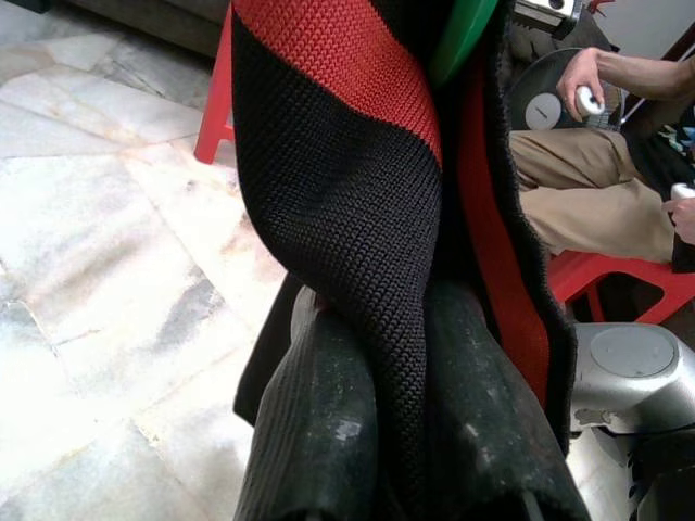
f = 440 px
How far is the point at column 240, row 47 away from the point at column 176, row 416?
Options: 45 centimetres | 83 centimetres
83 centimetres
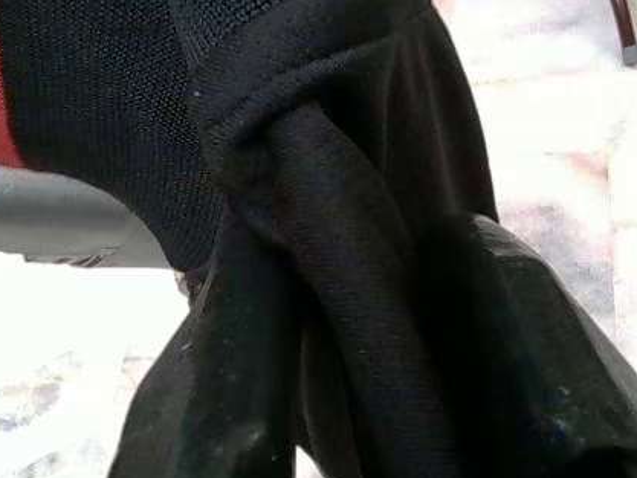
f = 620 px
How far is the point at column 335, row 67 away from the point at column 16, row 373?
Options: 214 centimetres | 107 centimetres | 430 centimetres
107 centimetres
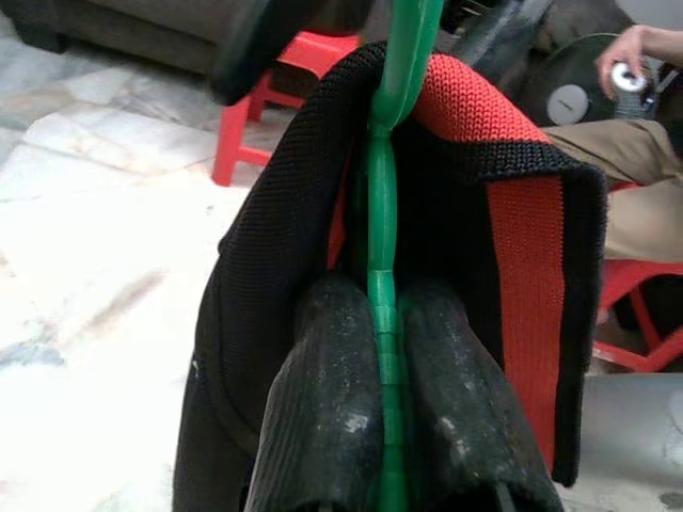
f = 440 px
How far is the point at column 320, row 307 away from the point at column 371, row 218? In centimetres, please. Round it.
2 centimetres
